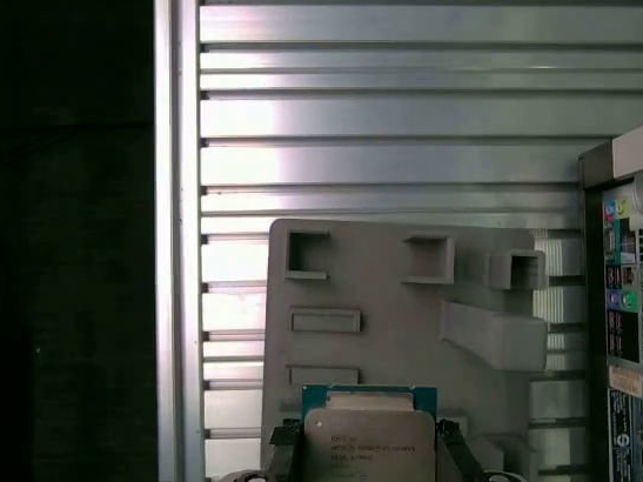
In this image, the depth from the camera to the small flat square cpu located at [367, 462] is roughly 14.6cm.
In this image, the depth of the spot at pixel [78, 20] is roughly 123.9cm.
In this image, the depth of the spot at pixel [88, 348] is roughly 119.0cm.
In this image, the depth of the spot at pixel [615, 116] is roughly 39.1cm.
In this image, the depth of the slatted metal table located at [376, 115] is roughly 39.3cm.
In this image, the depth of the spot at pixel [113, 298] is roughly 119.8cm.
